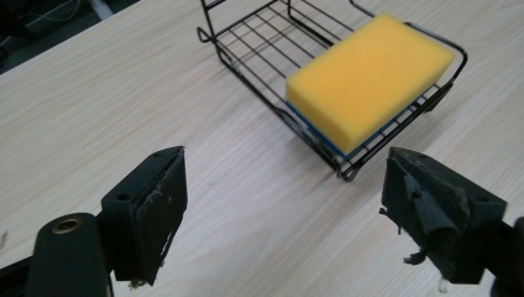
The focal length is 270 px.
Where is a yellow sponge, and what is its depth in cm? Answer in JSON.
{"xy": [362, 81], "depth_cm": 19.8}
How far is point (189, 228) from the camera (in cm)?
22.6
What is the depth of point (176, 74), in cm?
30.8
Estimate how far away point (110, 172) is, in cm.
25.7
